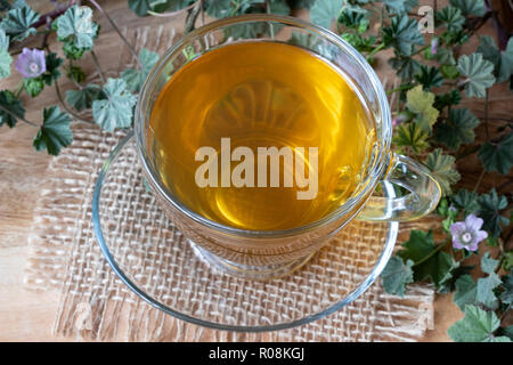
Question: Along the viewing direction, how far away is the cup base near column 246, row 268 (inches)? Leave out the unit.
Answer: 15.8

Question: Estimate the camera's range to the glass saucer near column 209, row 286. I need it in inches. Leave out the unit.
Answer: 15.8

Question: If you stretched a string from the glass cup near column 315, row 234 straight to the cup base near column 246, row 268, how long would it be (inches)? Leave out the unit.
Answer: 2.6

